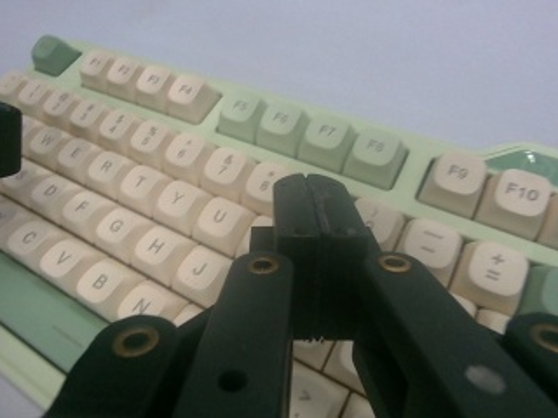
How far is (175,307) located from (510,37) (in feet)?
0.766

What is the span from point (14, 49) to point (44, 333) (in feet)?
0.831

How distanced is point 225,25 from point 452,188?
0.205m

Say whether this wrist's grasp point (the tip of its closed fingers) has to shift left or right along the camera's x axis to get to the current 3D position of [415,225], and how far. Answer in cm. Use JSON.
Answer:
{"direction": "right", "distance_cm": 3.3}

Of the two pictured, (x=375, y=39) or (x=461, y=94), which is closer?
(x=461, y=94)

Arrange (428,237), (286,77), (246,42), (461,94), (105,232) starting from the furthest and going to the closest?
(246,42) > (286,77) > (461,94) > (105,232) > (428,237)

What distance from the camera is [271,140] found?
146 mm

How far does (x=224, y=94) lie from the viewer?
170 millimetres

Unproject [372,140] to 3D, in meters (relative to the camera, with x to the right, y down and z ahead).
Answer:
(0.033, -0.024, 0.133)

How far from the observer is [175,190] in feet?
0.458

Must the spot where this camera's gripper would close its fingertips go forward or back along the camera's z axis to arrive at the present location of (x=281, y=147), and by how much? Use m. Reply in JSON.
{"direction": "forward", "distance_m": 0.033}

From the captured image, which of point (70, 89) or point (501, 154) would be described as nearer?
point (501, 154)

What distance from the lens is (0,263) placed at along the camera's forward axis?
13.6 cm

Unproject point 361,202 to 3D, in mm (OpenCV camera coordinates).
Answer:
(27, -2, 123)

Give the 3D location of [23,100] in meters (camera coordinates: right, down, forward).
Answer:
(-0.122, -0.052, 0.179)

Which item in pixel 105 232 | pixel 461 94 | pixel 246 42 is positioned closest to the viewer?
pixel 105 232

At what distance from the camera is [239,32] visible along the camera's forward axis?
253mm

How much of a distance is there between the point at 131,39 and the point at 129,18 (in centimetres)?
2.9

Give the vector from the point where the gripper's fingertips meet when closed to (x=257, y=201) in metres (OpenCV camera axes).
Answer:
(-0.016, -0.009, 0.019)

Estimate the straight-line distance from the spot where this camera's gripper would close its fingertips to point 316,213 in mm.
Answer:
39

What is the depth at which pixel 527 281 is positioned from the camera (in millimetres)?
106

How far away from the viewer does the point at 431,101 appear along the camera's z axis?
19.6 cm

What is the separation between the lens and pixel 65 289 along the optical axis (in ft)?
0.419

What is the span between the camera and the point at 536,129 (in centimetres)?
17.8

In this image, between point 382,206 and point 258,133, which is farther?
point 258,133

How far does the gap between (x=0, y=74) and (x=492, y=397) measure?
0.328 metres
